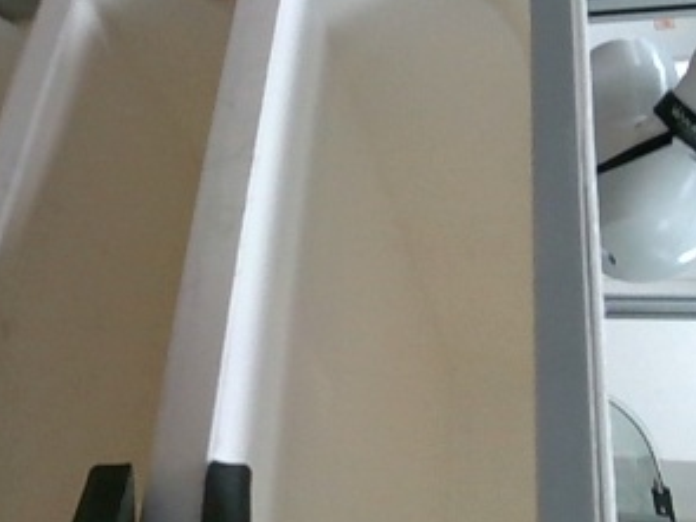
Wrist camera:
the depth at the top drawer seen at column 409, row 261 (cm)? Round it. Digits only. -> 27
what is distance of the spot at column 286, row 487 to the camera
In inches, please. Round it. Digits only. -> 8
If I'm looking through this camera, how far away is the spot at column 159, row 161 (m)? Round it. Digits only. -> 0.26
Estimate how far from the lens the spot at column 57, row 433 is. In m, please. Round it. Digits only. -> 0.21
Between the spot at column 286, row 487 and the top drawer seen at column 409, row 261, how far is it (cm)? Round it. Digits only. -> 9
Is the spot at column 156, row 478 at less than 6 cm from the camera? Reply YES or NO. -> NO.
